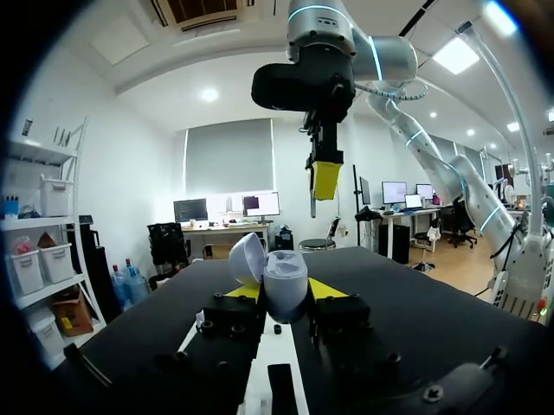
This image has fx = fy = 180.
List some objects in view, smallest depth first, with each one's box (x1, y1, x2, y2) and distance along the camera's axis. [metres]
black office chair: [299, 217, 340, 252]; 1.676 m
black office chair: [413, 218, 441, 272]; 1.737 m
black computer tower: [378, 225, 410, 265]; 2.051 m
white desk: [381, 208, 441, 259]; 2.152 m
computer monitor: [360, 177, 371, 205]; 2.236 m
computer monitor: [405, 195, 422, 209]; 2.338 m
computer monitor: [382, 182, 407, 204]; 2.467 m
computer monitor: [174, 198, 208, 222]; 2.546 m
computer monitor: [242, 192, 280, 217]; 2.684 m
computer monitor: [416, 184, 434, 201]; 2.737 m
gray window blind: [184, 119, 274, 197]; 2.818 m

